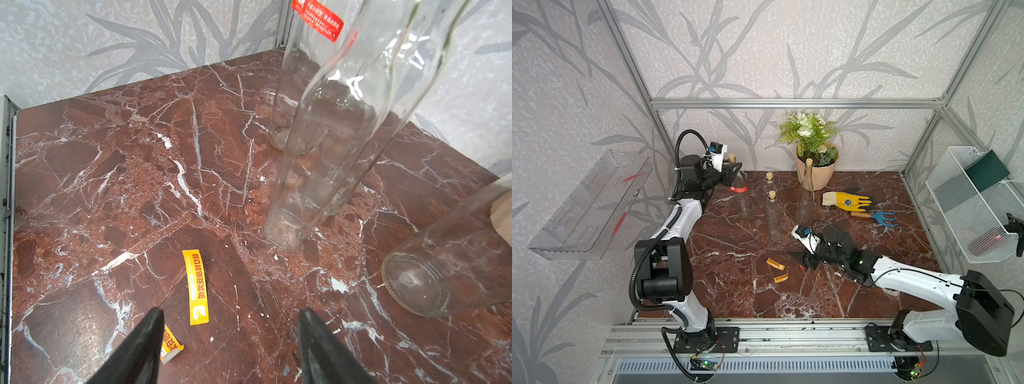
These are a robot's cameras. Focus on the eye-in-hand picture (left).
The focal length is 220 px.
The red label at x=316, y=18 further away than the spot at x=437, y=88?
No.

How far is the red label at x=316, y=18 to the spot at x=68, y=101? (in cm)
48.7

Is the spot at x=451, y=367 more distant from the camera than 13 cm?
Yes.

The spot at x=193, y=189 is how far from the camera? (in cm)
32.3

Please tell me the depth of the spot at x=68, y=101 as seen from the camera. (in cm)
40.9

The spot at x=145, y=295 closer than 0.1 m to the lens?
No.

